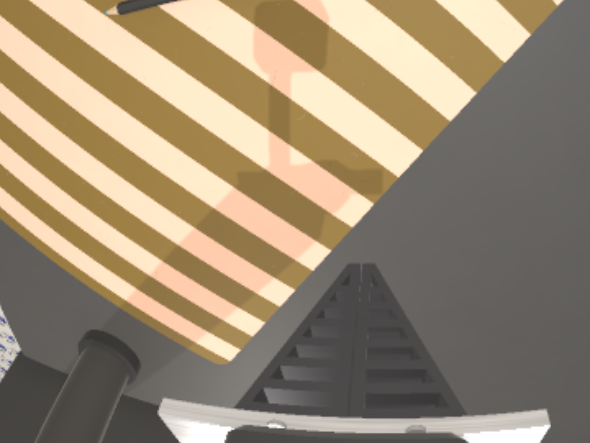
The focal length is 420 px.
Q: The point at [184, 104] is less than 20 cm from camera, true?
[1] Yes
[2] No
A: [2] No
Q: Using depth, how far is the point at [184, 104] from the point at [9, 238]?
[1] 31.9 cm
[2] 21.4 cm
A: [1] 31.9 cm
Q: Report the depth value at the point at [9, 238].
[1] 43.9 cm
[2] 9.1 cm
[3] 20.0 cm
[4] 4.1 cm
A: [1] 43.9 cm
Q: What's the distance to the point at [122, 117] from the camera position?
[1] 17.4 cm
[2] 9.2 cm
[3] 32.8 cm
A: [3] 32.8 cm
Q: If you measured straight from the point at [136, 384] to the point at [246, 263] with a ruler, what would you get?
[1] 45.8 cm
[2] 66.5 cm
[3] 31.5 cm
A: [3] 31.5 cm
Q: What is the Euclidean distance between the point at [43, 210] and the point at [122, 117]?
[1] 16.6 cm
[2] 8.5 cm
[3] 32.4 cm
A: [1] 16.6 cm
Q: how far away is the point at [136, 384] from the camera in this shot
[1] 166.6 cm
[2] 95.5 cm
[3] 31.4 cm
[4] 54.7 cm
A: [4] 54.7 cm
